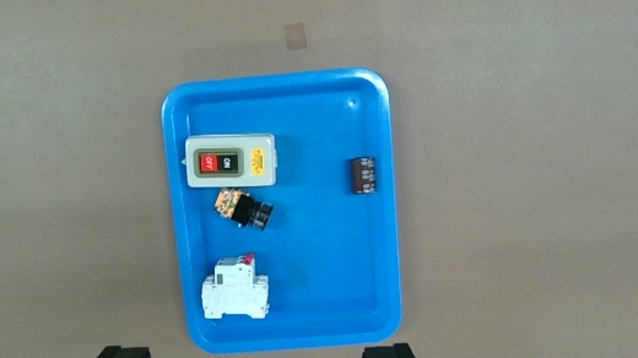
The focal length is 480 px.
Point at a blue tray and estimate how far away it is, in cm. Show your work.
Pixel: (320, 248)
Opposite edges: (272, 76), (294, 347)
Size in pixels = √((294 − 272)² + (347 − 76)²) = 272 px
Real size ≈ 33.2 cm
Distance = focal length × real size ÷ size in pixels = 480 × 33.2 ÷ 272 = 58.6 cm
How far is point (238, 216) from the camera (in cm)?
56.7
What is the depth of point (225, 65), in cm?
57.0
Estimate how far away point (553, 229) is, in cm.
59.1
